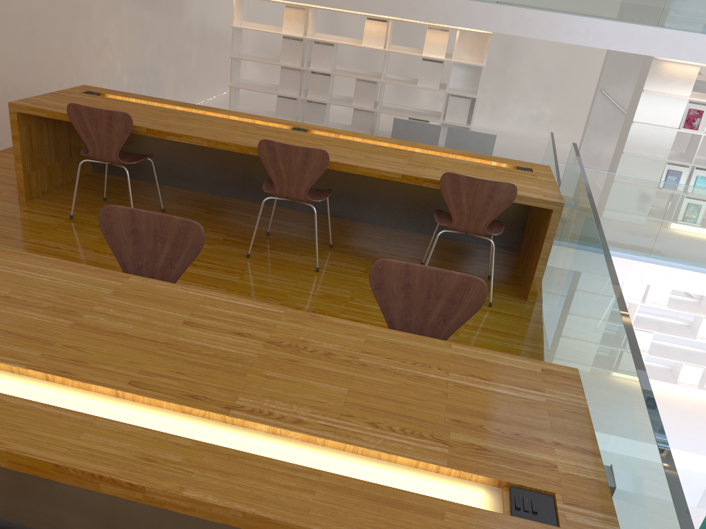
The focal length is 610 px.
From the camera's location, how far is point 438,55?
6661 millimetres

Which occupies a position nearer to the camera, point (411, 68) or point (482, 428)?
point (482, 428)

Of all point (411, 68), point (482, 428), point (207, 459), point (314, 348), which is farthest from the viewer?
point (411, 68)

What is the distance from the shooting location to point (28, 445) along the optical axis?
121 cm

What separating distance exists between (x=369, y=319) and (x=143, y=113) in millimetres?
1915

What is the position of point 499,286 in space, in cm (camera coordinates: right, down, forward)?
(86, 13, 358)

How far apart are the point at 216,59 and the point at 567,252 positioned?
8.37 metres

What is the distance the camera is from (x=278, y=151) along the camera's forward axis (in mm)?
3196

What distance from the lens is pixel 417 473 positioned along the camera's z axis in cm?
131

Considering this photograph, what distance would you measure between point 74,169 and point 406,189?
2.29 meters

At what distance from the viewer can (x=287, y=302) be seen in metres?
3.08

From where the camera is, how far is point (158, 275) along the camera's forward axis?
2.17 metres

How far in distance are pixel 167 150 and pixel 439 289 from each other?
288 cm

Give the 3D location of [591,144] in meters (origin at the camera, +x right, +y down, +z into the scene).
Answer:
(3.43, -1.72, 8.78)

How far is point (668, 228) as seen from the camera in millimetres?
5834

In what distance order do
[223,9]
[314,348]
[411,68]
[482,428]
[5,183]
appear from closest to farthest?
[482,428], [314,348], [5,183], [223,9], [411,68]

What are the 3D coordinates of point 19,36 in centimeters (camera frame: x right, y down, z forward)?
(-299, -205, 549)

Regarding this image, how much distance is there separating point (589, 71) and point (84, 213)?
8.99 meters

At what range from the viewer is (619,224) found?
233 inches

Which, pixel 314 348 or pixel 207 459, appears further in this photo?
pixel 314 348

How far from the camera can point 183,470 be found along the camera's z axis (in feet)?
3.94

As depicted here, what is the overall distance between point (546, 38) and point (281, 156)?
3206mm

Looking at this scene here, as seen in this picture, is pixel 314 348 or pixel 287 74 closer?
pixel 314 348
